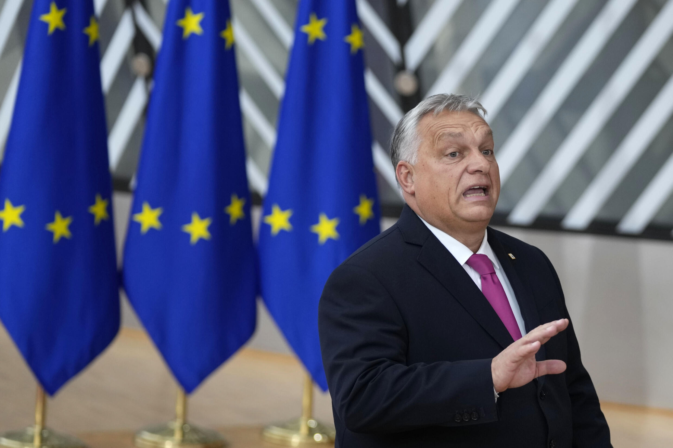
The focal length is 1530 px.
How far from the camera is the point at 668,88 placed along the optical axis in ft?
34.5

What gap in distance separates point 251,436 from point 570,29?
13.7 ft

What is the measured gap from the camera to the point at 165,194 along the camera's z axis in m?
7.69

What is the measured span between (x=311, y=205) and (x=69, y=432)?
1.79 meters

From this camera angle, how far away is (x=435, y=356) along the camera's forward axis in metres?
3.10

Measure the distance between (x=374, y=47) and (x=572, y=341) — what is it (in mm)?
8805

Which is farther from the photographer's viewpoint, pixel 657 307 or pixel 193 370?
pixel 657 307

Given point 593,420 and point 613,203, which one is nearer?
point 593,420

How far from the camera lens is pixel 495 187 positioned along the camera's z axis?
3.41 metres

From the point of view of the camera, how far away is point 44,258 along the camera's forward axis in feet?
23.2

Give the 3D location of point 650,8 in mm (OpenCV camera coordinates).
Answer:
(2161, -1485, 10484)

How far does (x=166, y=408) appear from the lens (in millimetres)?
9539

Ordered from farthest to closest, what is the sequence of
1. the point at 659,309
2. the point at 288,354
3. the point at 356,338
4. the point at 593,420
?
the point at 288,354, the point at 659,309, the point at 593,420, the point at 356,338

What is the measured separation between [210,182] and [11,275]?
118 centimetres

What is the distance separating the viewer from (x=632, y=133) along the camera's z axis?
10.8m

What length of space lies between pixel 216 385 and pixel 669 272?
3.26m

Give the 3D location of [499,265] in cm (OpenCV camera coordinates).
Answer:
(38, 10, 354)

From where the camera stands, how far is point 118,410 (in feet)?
30.1

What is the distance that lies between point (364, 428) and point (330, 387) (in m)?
0.18

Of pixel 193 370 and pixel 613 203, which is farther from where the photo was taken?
pixel 613 203

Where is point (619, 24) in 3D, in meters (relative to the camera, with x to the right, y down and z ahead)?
(1.99, -1.41, 10.73)

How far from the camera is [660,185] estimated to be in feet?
35.2

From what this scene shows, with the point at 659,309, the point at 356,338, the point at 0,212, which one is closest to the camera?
the point at 356,338
